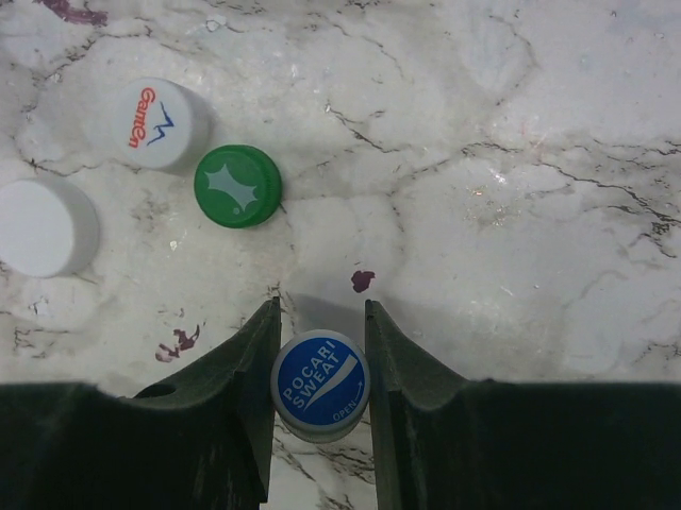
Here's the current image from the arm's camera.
Out of the blue cap at (x=319, y=385) and the plain white cap at (x=43, y=226), which is closer in? Reply in plain English.
Should be the blue cap.

Depth estimate for the worktop at (x=532, y=159), please. Roughly is fine. Reply in plain English.
The worktop at (x=532, y=159) sits about 0.14 metres away.

At what distance from the camera does the printed white cap at (x=154, y=124) appear? Roughly is fine. Reply in plain English.
0.14 metres or so.

Judging from the image, how far is the worktop at (x=532, y=159) from the printed white cap at (x=154, y=124)? Roughly is fine. Reply in plain English.
Roughly 0.13 metres in a straight line.

